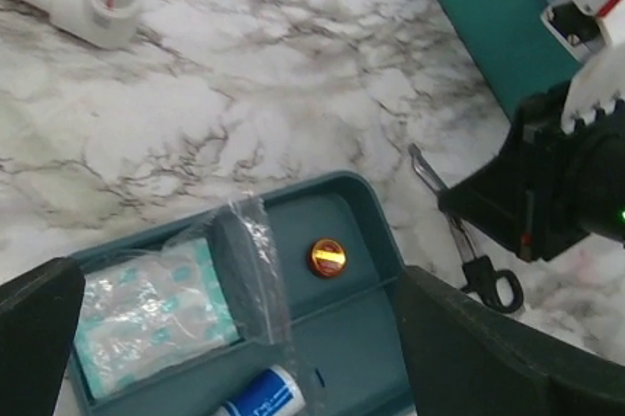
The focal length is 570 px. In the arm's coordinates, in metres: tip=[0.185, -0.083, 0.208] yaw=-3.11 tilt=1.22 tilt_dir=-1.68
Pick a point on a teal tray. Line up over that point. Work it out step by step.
Teal tray: at (345, 330)
Going straight down, the gripper lands at: (127, 340)
Error right in the picture: about 0.141 m
Error up in the picture: about 0.012 m
Picture right, in the arm's axes = (cos(yaw), sin(yaw)) = (cos(-3.11), sin(-3.11)) = (-1.000, -0.032)
Picture up, in the arm's axes = (-sin(yaw), cos(yaw)) = (0.032, -1.000)
Move = error right * picture right + error up * picture up = 0.141 * (-1.000, -0.032) + 0.012 * (0.032, -1.000) = (-0.141, -0.017) m
Target = tip + move = (0.185, -0.083) + (-0.141, -0.017) = (0.044, -0.100) m
Length of the move = sqrt((-0.141)^2 + (-0.017)^2) = 0.142 m
Lined up before moving (within 0.02 m)? 0.142 >= 0.02, so no
